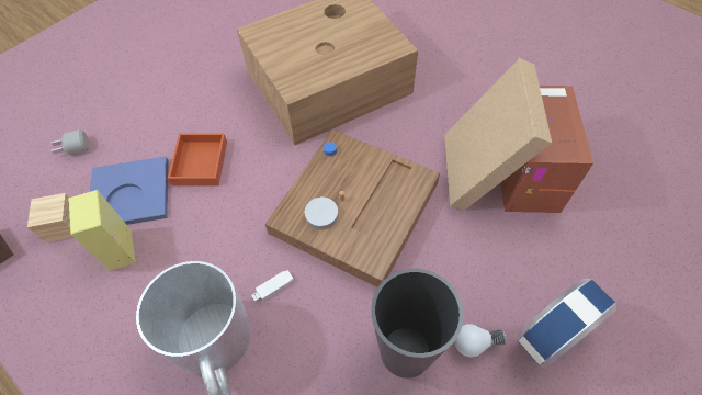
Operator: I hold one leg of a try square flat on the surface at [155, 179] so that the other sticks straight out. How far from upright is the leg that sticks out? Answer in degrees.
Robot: 0
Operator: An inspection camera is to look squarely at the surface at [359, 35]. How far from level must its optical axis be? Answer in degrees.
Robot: 90
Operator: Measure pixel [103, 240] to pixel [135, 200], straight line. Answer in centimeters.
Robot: 9.7
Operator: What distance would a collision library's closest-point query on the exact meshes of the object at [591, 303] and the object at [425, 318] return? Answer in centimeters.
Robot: 6.7
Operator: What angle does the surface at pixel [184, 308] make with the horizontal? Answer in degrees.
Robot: 84
